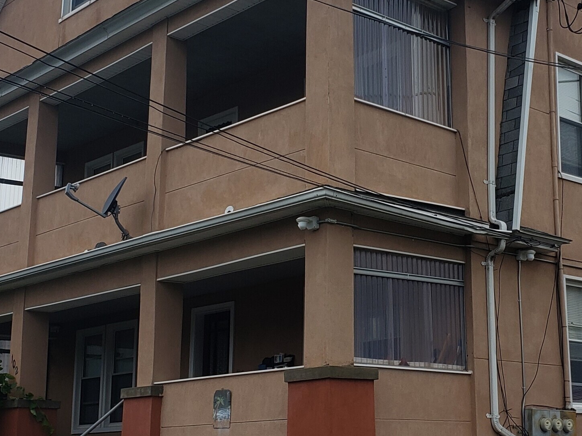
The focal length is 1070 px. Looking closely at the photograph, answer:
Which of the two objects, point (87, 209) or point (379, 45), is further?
point (87, 209)

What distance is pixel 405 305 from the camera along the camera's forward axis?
1199 cm

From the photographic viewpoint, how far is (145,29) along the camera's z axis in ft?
48.8

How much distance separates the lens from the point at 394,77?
12624 millimetres

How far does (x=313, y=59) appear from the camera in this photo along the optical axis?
11.9 m

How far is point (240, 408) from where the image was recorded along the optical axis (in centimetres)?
1189

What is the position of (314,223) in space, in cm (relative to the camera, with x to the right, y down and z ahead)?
(25, 6, 1121)

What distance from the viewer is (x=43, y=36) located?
17256 millimetres

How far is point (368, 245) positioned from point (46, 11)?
8.26 metres

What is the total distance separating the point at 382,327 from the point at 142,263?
3.71 metres

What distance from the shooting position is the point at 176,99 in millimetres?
14299

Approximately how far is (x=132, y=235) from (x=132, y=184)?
76cm

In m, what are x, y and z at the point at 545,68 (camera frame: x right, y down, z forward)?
(3.42, -2.01, 14.16)

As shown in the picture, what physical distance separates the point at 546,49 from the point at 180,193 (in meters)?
5.26

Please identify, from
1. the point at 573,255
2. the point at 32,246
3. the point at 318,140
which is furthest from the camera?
the point at 32,246

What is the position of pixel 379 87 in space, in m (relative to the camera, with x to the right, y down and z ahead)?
(1.03, -1.52, 12.43)

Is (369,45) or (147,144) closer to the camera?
(369,45)

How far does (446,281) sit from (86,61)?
267 inches

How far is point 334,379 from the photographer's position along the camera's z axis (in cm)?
1057

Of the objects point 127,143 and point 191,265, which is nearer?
point 191,265

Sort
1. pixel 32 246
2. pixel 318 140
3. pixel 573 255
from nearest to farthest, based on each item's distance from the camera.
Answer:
1. pixel 318 140
2. pixel 573 255
3. pixel 32 246

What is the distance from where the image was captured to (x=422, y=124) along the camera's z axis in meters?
12.5

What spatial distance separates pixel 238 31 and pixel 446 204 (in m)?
4.09
